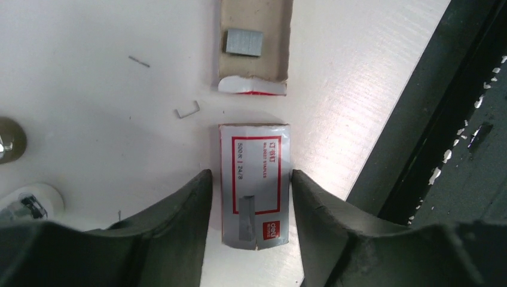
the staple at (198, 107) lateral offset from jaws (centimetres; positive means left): 3.0
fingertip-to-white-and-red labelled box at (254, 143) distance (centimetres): 2.5
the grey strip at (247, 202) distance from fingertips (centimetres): 1.8
